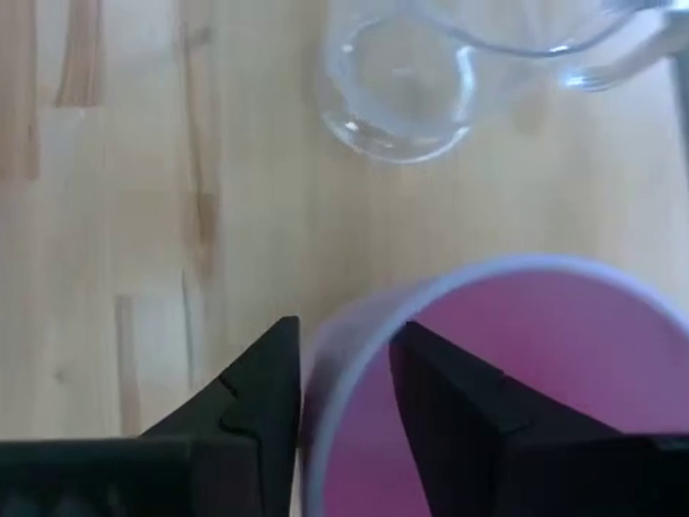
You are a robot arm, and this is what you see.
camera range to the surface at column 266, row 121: 174 millimetres
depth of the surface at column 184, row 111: 315 millimetres
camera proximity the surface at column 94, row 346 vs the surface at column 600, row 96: the surface at column 600, row 96
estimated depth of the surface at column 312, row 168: 175 millimetres
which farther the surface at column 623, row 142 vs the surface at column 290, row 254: the surface at column 623, row 142
